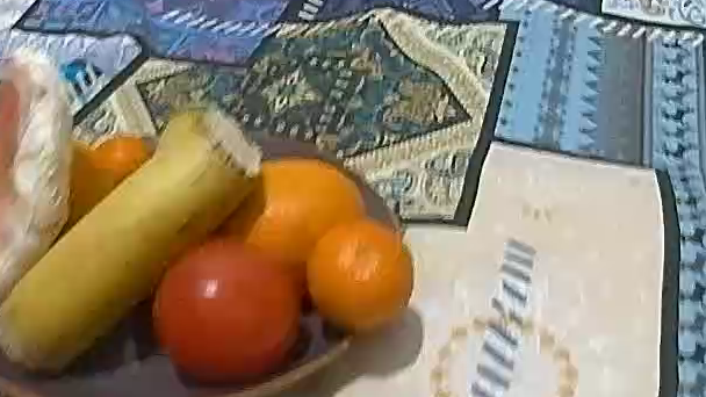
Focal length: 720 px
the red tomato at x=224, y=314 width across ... 2.0 inches.
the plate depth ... 10.2 inches.
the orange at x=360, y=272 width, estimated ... 1.4 inches.
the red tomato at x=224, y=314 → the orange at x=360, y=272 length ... 1.9 inches.
